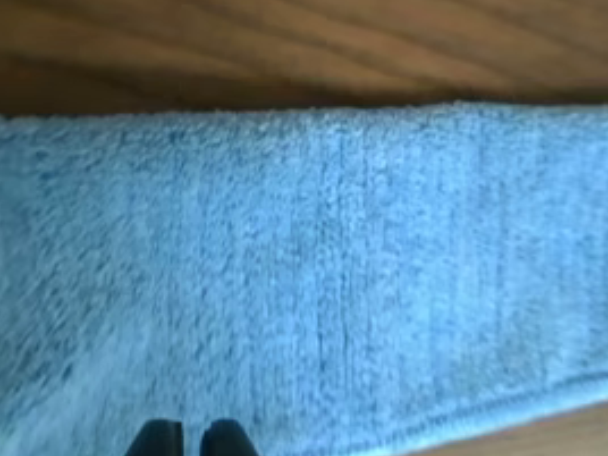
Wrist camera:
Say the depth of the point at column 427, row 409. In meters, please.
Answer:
0.24 meters.
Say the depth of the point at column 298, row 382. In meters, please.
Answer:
0.21 meters.
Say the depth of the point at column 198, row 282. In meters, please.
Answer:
0.19 meters.
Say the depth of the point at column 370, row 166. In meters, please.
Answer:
0.21 meters.
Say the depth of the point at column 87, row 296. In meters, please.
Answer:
0.17 meters.
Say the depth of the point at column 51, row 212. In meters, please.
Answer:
0.16 meters.
